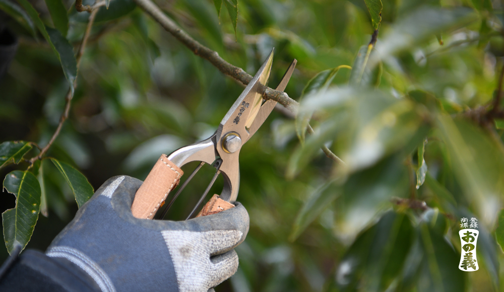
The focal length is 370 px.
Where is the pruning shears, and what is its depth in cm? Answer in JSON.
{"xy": [211, 151], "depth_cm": 25.8}
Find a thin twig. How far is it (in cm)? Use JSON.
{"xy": [69, 92], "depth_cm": 29.2}
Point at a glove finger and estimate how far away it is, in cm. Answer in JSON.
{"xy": [222, 228], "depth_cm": 24.1}
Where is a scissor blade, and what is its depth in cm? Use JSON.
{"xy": [247, 102], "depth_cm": 25.4}
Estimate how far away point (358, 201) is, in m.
0.15
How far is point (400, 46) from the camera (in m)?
0.15
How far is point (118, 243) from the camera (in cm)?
21.9
